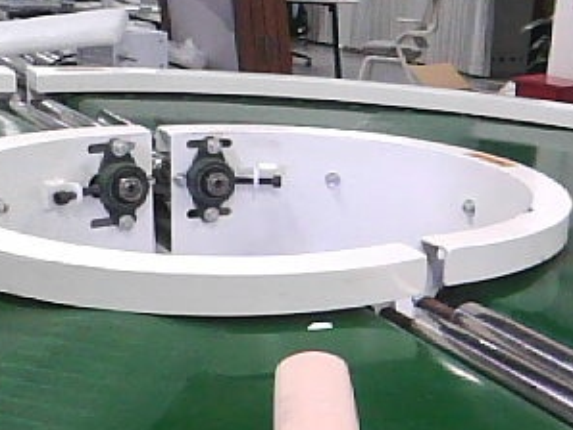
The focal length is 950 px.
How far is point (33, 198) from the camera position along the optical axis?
105.8 centimetres

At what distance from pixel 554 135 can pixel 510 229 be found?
0.791 meters

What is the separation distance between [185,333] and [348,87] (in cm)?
119.8

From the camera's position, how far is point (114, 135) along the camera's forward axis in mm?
1138

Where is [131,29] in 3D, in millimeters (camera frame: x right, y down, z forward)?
(-322, -392, 2112)

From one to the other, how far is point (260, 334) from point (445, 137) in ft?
2.942

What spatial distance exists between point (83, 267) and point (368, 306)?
0.206 m

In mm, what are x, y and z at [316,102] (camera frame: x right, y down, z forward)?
(57, -208, 1777)

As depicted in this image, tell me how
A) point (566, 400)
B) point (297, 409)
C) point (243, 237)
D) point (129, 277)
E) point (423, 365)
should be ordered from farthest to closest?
1. point (243, 237)
2. point (129, 277)
3. point (423, 365)
4. point (566, 400)
5. point (297, 409)

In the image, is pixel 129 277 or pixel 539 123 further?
pixel 539 123

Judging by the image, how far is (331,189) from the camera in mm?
1222

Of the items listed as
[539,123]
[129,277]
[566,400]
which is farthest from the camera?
[539,123]

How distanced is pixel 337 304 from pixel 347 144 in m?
0.545

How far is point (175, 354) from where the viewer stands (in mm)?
629

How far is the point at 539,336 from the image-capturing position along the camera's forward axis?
676 millimetres

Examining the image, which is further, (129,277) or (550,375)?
(129,277)

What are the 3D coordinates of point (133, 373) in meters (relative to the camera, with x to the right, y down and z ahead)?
(-0.094, 0.099, 0.600)

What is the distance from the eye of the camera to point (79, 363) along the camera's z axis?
23.99 inches

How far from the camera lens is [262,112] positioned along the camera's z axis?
63.31 inches

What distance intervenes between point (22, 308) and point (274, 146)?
57.8 centimetres

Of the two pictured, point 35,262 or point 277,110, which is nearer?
point 35,262

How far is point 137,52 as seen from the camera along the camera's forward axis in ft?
6.999

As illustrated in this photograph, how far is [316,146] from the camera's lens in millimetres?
1225
